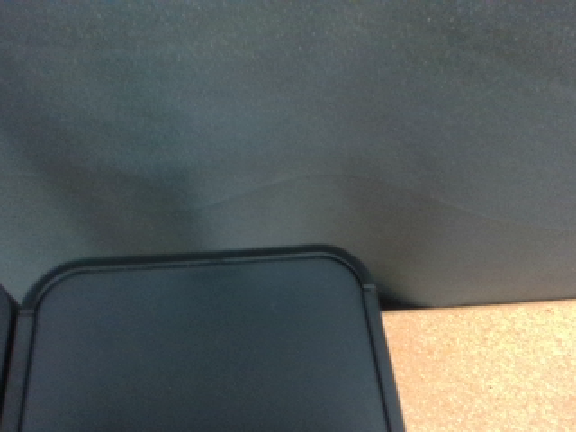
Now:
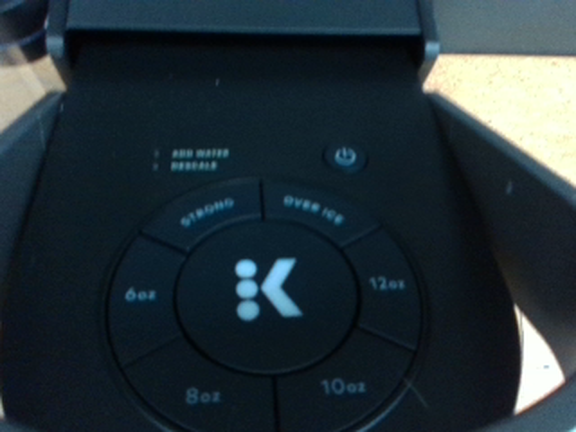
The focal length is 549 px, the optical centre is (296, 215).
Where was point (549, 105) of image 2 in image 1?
[552, 368]
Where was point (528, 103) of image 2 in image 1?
[529, 368]
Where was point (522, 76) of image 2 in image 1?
[518, 335]
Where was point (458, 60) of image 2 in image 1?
[449, 321]
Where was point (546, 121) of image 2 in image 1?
[551, 389]
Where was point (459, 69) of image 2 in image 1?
[452, 332]
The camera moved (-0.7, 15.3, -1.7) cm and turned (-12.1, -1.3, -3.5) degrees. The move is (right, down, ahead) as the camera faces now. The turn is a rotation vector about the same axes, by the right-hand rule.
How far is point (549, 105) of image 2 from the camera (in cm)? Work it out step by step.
Match in image 1: (552, 368)
Lens distortion: small
Without the rotation = (552, 368) rotated by (12.1, 1.3, 3.5) degrees = (551, 264)
Shift in y = 264 - 105 = 159 px
Pixels from centre = 264 - 215 = 49 px
Depth = (focal length * move down - pixels from centre * move ahead) / shift = (549 * 15.3 - 49 * (-1.7)) / 159 = (8399.7 - (-83.3)) / 159 = 8483 / 159 = 53.4 cm
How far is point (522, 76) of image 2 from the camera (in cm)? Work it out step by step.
Match in image 1: (518, 335)
Lens distortion: small
Without the rotation = (518, 335) rotated by (12.1, 1.3, 3.5) degrees = (523, 231)
Shift in y = 231 - 76 = 155 px
Pixels from centre = 231 - 215 = 16 px
Depth = (focal length * move down - pixels from centre * move ahead) / shift = (549 * 15.3 - 16 * (-1.7)) / 155 = (8399.7 - (-27.2)) / 155 = 8426.9 / 155 = 54.4 cm
